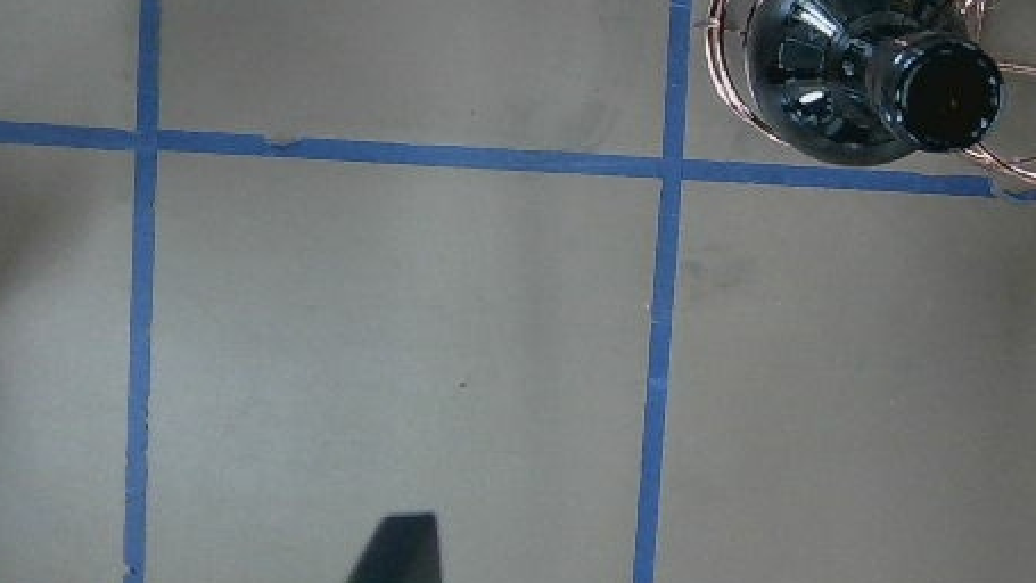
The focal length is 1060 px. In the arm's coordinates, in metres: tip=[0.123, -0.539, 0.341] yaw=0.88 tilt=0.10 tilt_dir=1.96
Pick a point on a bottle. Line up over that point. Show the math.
Bottle: pixel (882, 78)
Going straight down, the gripper lands at: (677, 255)
Gap right in the image ≈ 0.042 m
Gap up in the image ≈ 0.071 m
Image right, in the arm's axes = (cos(yaw), sin(yaw)) = (cos(0.88), sin(0.88)) = (0.637, 0.771)
Image up, in the arm's axes = (-sin(yaw), cos(yaw)) = (-0.771, 0.637)
Move = gap right · image right + gap up · image up = 0.042 · (0.637, 0.771) + 0.071 · (-0.771, 0.637) = (-0.028, 0.078) m
Target = tip + move = (0.123, -0.539) + (-0.028, 0.078) = (0.095, -0.461) m
Length of the move = √((-0.028)² + 0.078²) = 0.083 m
Already lined up (within 0.02 m)? 0.083 ≥ 0.02, so no
